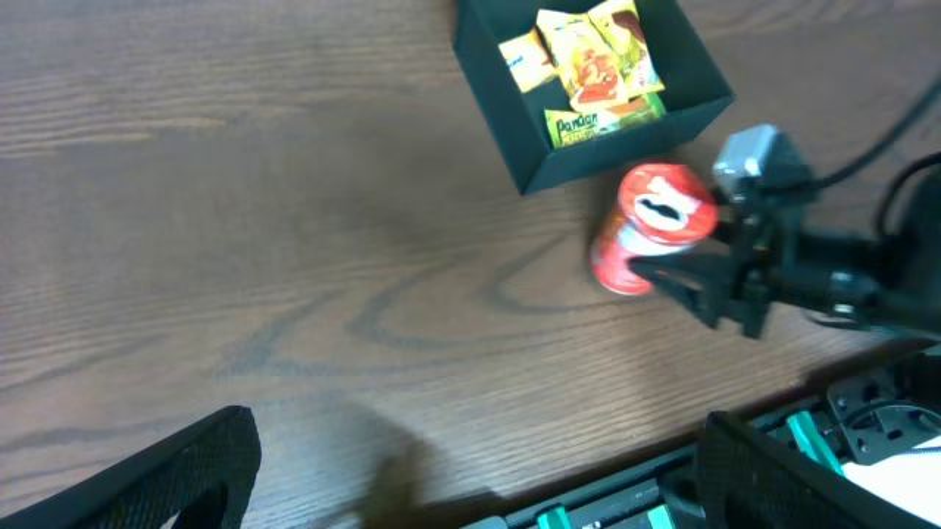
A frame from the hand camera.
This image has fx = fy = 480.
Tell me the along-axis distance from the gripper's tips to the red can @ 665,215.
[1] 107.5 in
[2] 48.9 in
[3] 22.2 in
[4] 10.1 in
[4]
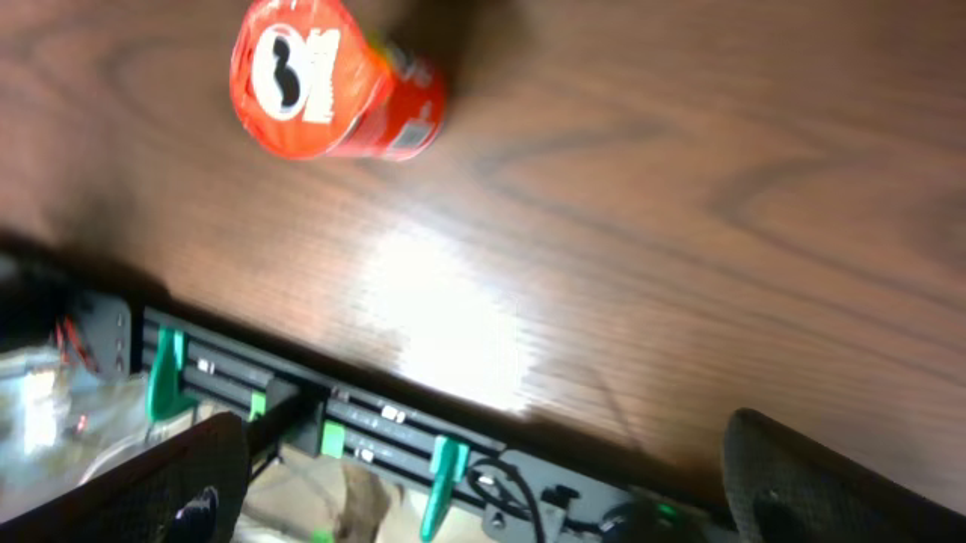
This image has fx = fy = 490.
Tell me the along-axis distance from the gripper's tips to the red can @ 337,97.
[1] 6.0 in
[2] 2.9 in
[1]
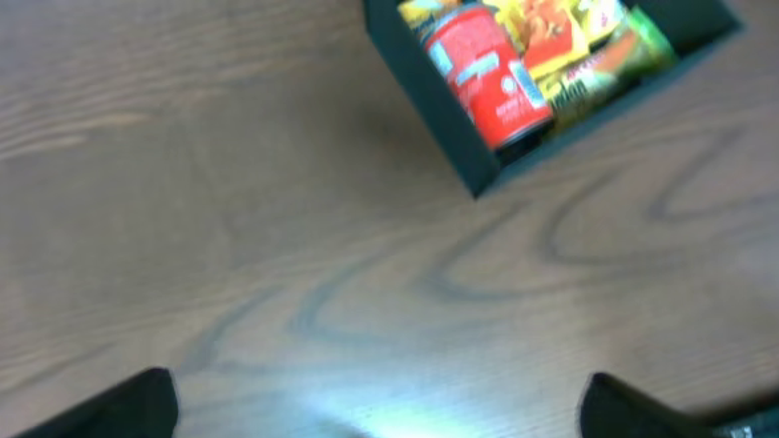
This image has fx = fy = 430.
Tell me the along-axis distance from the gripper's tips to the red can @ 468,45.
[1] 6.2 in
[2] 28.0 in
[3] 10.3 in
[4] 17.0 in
[3]
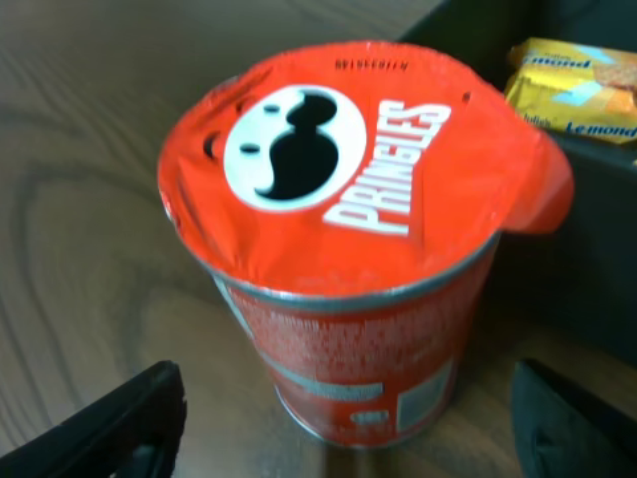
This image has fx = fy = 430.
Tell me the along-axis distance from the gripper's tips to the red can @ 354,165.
0.3 in
